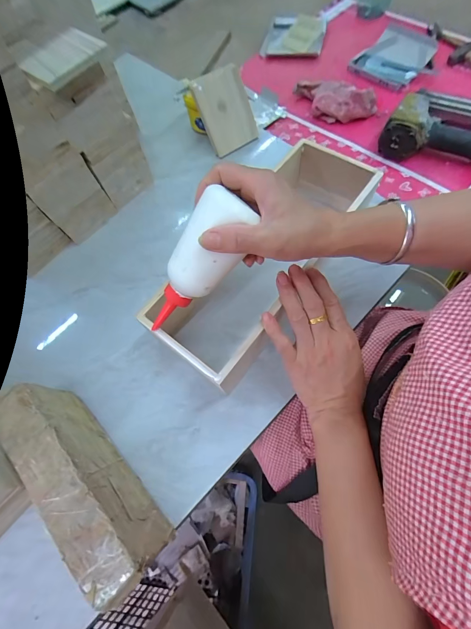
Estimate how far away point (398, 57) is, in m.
0.614
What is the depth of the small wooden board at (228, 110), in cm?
51.9
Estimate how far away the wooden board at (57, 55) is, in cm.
34.6
